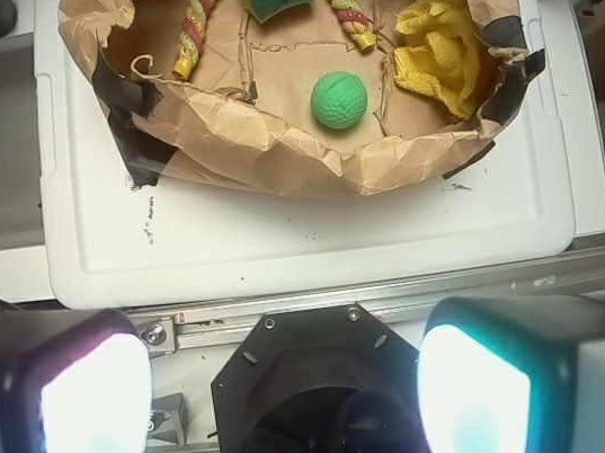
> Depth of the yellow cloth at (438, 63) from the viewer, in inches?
10 in
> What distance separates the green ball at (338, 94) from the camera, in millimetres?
258 mm
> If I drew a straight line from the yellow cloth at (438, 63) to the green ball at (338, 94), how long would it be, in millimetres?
76 mm
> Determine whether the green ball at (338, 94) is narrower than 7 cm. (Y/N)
Y
